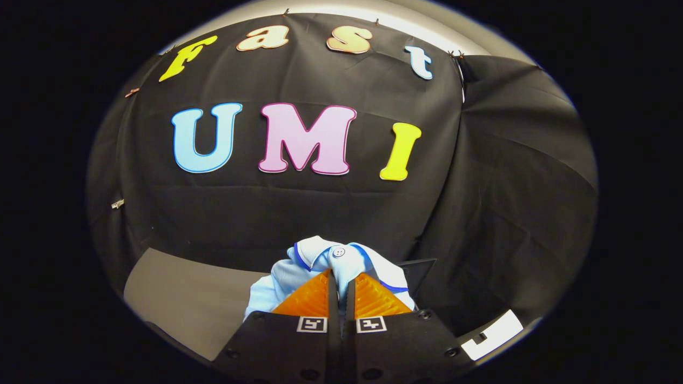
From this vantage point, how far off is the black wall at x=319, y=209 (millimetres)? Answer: 795 millimeters
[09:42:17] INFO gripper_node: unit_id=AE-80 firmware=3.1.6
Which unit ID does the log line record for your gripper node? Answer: The log line records the unit ID AE-80.
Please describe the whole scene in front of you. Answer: A black cloth backdrop hangs in front of me with colorful letters spelling "Fast UMI" on it. Below it, my gripper's orange fingers are at a light blue piece of fabric with a button. The view is round and surrounded by black.
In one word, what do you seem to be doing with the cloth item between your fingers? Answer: Grasping
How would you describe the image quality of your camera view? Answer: Fisheye view with dark, vignetted edges
